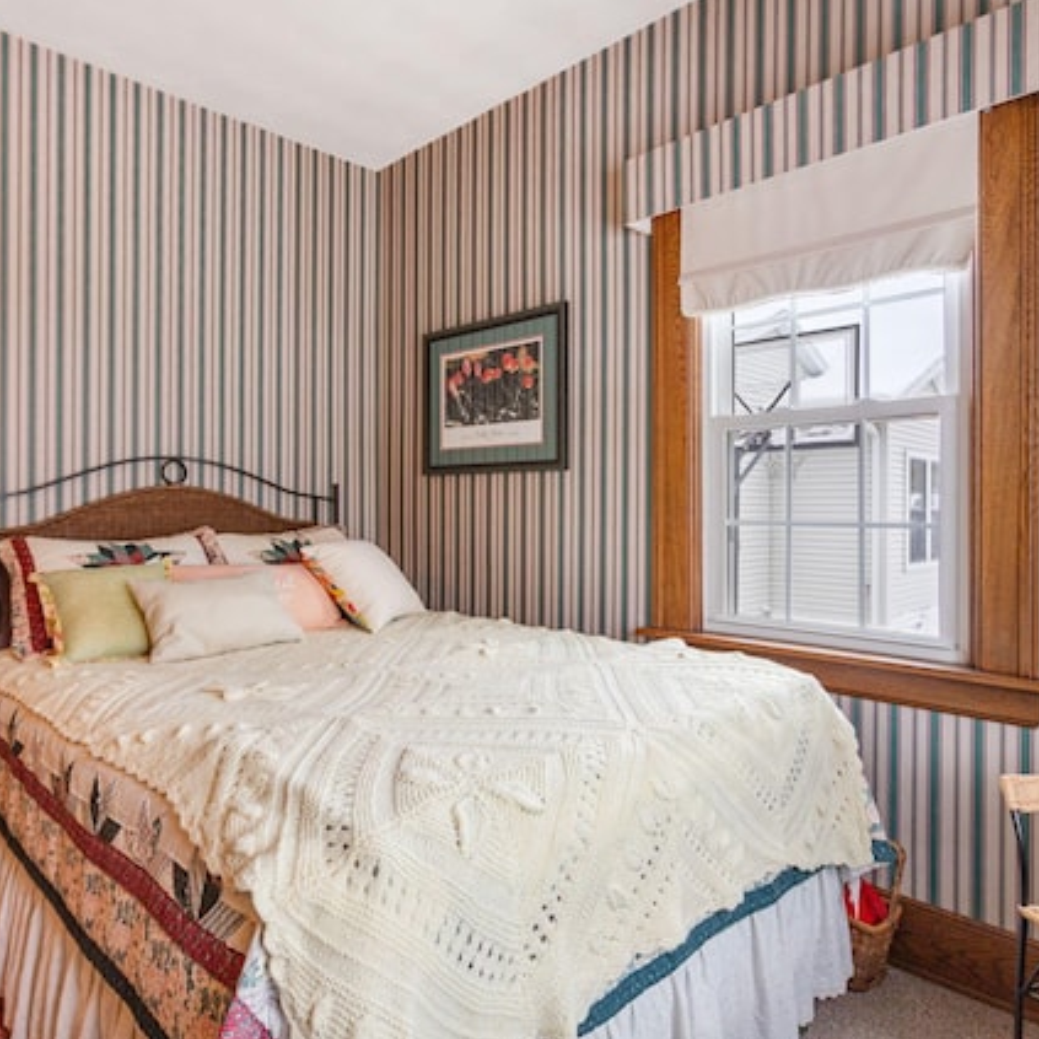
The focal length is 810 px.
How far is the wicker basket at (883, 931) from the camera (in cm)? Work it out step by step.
Edges: (895, 841), (855, 993)
True span ≈ 38.5 cm
Apparent span = √((895 − 855)² + (993 − 841)²) = 157 px
Depth = focal length × true span ÷ apparent span = 810 × 38.5 ÷ 157 = 198.6 cm
